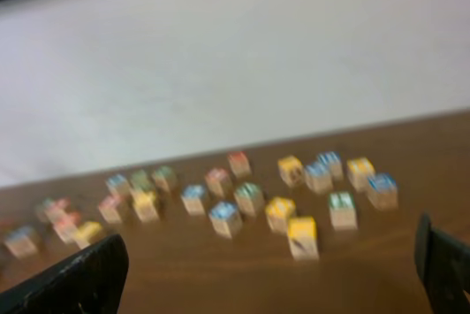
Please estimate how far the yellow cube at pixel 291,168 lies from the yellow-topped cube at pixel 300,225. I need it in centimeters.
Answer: My estimate is 13.9 centimeters.
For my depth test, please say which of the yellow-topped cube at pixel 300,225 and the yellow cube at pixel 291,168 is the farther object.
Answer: Looks like the yellow cube.
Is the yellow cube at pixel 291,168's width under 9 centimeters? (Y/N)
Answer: Y
